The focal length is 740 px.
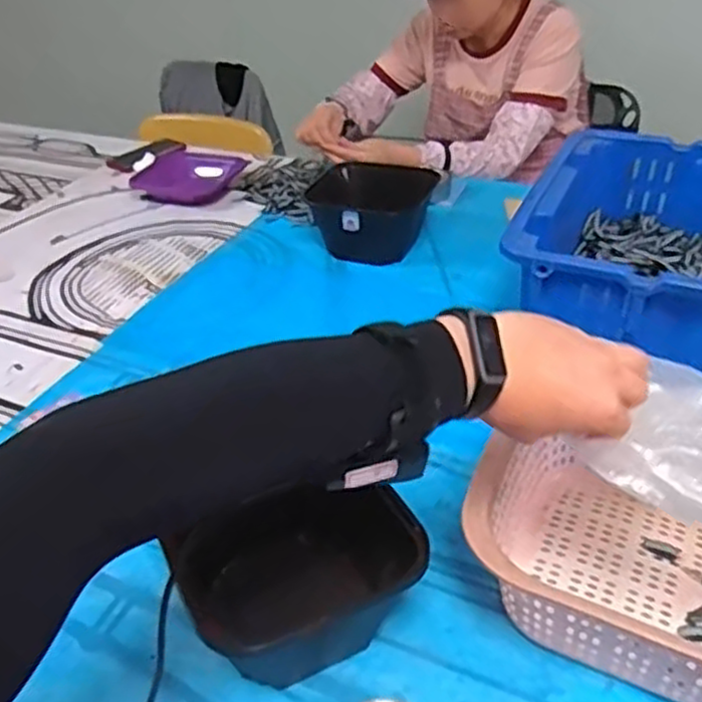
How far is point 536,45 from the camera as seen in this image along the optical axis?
1.445 meters

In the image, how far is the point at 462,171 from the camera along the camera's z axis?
1.413 metres

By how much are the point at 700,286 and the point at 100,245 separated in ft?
3.144

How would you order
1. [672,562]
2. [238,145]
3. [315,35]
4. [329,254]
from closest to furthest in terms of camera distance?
[672,562] < [329,254] < [238,145] < [315,35]

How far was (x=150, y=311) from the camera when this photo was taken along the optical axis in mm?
1083

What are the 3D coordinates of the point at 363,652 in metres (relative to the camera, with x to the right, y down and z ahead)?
(0.008, 0.241, 0.605)

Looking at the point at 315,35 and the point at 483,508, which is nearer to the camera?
the point at 483,508

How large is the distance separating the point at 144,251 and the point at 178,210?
6.79 inches

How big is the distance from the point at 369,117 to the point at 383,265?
624 millimetres

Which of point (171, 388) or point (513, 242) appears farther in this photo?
point (513, 242)

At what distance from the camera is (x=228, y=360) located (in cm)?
38.3

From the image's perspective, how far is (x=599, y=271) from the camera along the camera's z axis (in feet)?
2.522

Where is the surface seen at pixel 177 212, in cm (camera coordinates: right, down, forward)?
(-32.8, -26.1, 136.5)

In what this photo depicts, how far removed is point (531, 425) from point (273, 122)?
75.09 inches

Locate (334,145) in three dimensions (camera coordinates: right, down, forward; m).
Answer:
(-0.033, -0.383, 1.367)

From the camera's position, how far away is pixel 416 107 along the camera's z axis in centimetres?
172.2

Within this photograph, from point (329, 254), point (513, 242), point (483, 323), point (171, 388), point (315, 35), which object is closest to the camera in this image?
point (171, 388)

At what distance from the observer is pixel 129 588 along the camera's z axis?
25.77 inches

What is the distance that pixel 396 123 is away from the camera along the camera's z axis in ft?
5.688

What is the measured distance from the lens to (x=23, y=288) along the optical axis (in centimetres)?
117.2

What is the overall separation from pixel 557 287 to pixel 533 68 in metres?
0.819

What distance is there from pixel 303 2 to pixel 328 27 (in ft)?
0.345

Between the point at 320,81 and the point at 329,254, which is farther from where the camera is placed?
the point at 320,81
